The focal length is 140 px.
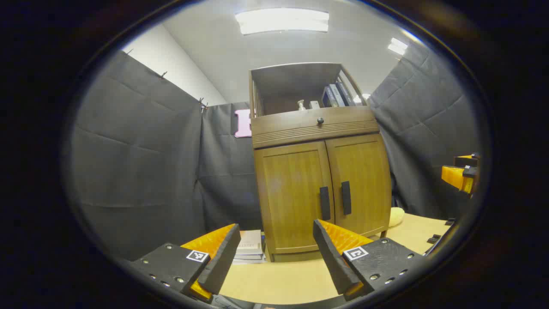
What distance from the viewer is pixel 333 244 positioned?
0.08 metres

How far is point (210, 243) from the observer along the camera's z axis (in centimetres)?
8.4

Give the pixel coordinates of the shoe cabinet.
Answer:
(319, 189)
